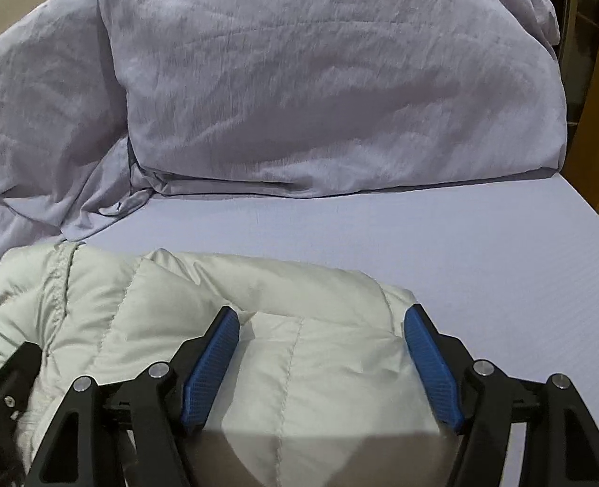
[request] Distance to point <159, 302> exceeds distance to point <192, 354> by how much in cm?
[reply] roughly 2.5 centimetres
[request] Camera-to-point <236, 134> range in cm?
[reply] roughly 23.6 centimetres
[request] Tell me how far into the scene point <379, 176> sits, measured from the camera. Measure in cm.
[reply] roughly 25.3 centimetres
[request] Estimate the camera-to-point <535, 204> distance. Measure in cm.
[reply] roughly 23.4 centimetres
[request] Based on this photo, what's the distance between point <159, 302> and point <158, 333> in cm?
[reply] roughly 1.3 centimetres
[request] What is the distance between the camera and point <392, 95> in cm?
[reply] roughly 21.0 centimetres
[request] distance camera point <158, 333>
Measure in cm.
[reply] roughly 10.0 centimetres
